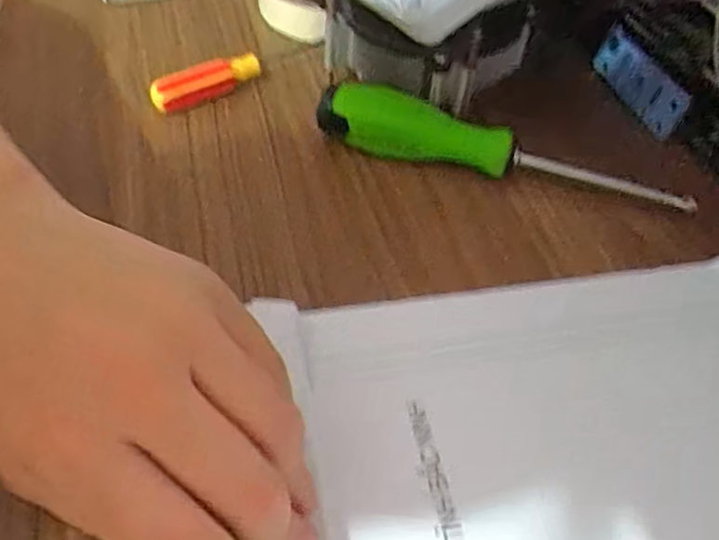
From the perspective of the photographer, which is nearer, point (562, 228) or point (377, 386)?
point (377, 386)

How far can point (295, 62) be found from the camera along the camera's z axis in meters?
0.37

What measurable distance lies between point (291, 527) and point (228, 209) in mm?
160

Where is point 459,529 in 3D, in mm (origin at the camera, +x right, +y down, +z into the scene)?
(31, 80, 206)

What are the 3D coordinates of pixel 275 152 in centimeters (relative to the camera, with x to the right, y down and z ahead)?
(-4.2, -5.9, 33.2)

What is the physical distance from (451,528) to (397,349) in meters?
0.07

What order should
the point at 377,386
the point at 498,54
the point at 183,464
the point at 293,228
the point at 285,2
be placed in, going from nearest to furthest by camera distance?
the point at 183,464 < the point at 377,386 < the point at 293,228 < the point at 498,54 < the point at 285,2

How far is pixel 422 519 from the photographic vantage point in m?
0.21

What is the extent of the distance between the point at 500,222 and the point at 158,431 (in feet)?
0.61

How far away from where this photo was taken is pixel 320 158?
0.32 m

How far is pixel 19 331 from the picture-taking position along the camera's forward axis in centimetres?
16.4

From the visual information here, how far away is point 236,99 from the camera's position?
1.145 ft

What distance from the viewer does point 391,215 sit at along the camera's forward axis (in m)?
0.30

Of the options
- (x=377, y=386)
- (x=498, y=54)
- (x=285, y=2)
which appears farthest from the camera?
(x=285, y=2)

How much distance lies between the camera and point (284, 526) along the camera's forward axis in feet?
0.59

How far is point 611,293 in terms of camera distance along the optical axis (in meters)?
0.28

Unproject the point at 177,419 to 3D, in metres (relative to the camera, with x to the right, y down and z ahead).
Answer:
(-0.044, 0.036, 0.161)

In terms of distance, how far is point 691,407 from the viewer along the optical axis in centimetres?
24.4

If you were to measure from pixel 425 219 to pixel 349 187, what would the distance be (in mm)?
39

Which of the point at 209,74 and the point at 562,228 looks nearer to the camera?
the point at 562,228

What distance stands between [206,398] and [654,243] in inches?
9.06

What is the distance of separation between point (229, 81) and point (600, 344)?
8.81 inches
